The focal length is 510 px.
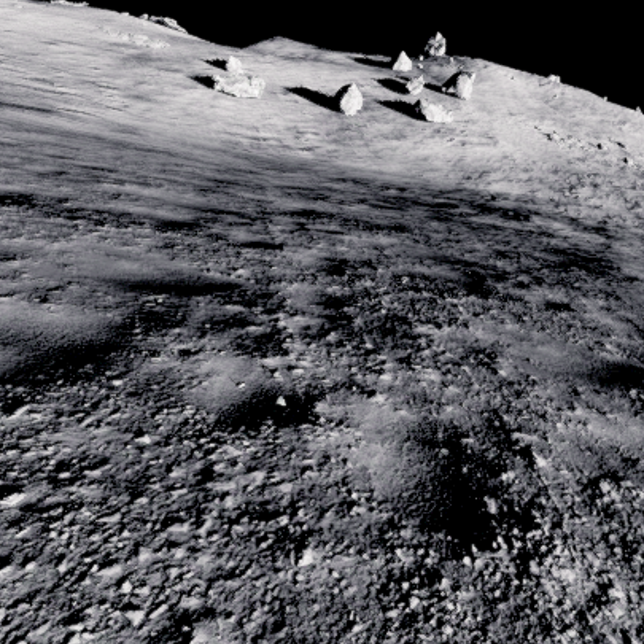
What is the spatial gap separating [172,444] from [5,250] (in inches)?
113

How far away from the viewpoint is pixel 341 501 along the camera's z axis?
7.36 ft

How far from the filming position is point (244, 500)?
81.5 inches

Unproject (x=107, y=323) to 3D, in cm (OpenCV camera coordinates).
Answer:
(-144, 1, 323)

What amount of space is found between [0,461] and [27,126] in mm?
14725

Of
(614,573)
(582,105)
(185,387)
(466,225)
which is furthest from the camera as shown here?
(582,105)

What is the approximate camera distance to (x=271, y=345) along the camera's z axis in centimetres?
363

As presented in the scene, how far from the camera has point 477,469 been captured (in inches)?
111

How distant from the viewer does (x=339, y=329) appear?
4318 millimetres

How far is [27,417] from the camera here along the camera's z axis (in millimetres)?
2128

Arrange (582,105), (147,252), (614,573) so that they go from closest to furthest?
(614,573), (147,252), (582,105)

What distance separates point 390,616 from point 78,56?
39.3m

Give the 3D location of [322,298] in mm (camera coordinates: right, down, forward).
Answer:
(-27, -234, 5058)

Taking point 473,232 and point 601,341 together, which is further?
point 473,232

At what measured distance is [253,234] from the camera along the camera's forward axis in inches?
281

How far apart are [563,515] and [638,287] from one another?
32.6ft

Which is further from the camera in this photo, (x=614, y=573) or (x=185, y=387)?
(x=185, y=387)

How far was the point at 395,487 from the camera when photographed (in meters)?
2.46

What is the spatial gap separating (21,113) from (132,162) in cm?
818

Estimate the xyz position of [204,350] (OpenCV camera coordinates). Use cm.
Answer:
(-78, 19, 326)

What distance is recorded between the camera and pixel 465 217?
16.9m

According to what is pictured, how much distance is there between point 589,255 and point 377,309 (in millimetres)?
11378

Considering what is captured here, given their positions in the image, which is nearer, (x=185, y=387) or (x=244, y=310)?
(x=185, y=387)
